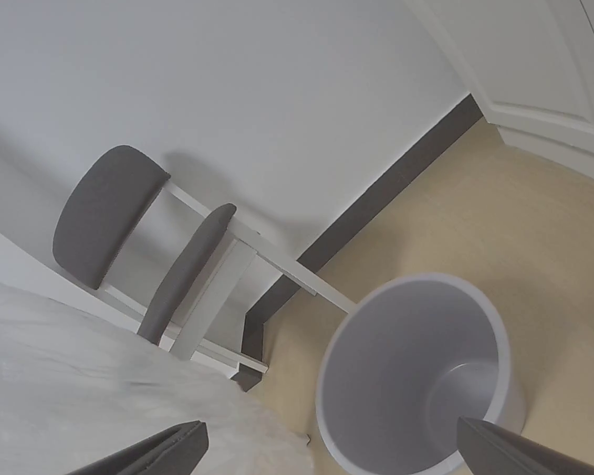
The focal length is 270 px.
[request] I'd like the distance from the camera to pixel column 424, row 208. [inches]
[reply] The depth is 29.2in.
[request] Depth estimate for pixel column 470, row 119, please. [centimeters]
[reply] I'd say 77.9cm.
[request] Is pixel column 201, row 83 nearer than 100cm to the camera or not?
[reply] Yes
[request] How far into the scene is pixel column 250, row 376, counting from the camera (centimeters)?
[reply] Roughly 85.0cm from the viewpoint.
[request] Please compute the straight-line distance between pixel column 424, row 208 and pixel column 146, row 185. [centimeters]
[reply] My estimate is 77.8cm.
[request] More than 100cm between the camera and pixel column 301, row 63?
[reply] No
